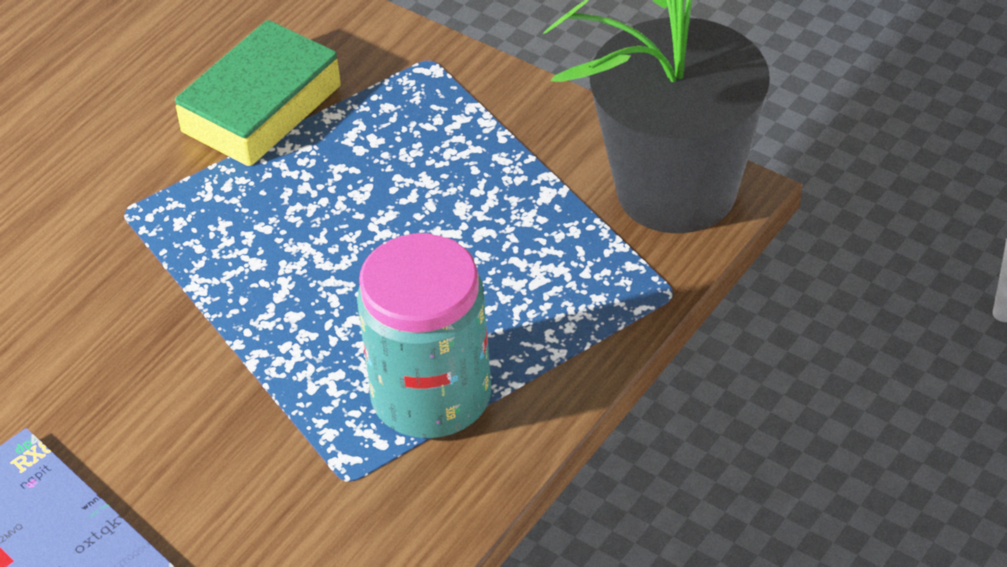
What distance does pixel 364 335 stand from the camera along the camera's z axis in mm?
1393

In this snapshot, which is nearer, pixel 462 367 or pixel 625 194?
pixel 462 367

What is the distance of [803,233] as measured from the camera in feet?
9.167

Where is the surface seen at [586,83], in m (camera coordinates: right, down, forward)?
(0.116, -0.280, 3.004)

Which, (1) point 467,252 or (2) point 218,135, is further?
(2) point 218,135

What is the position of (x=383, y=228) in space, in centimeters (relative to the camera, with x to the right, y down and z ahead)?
(-8.8, -4.0, 157.4)

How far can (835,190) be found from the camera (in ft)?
9.332

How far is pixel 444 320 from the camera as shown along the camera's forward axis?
1.358 meters

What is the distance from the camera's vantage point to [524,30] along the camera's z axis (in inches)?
121.43

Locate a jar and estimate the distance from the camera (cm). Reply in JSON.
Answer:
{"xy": [425, 335], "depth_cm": 136.2}

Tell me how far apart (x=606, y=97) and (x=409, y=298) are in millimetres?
233

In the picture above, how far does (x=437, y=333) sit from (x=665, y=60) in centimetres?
26.6

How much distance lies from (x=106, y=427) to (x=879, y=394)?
1.359 m

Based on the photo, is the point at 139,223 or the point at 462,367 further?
the point at 139,223

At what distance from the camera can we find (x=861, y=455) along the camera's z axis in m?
2.549

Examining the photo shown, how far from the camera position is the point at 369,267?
1.381 meters

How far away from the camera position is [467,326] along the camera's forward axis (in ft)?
4.499

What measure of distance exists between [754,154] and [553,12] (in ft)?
1.325
